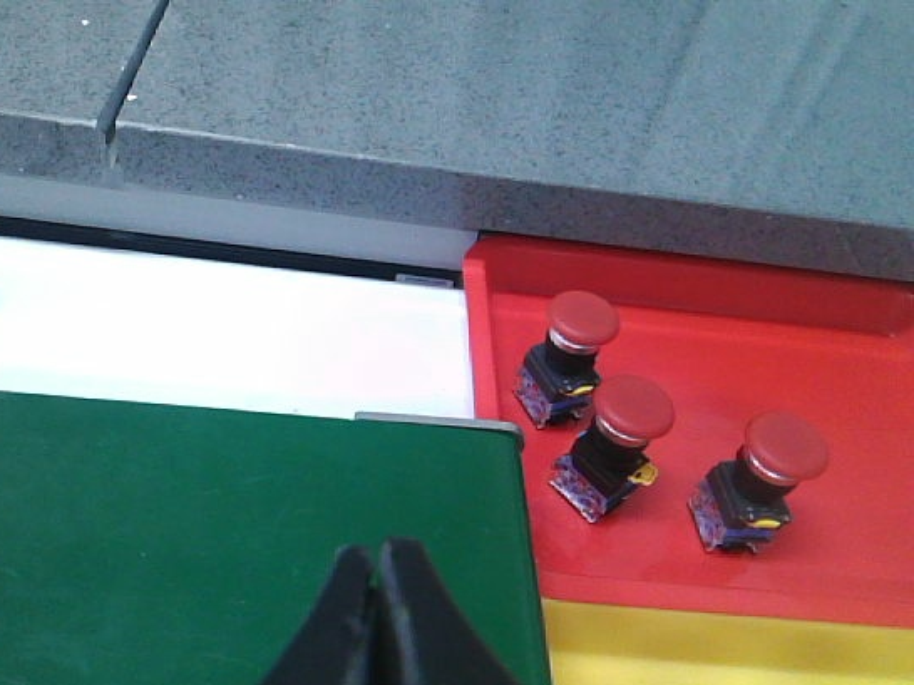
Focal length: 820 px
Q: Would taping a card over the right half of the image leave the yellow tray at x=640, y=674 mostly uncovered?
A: no
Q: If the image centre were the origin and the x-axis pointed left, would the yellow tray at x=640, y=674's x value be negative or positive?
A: negative
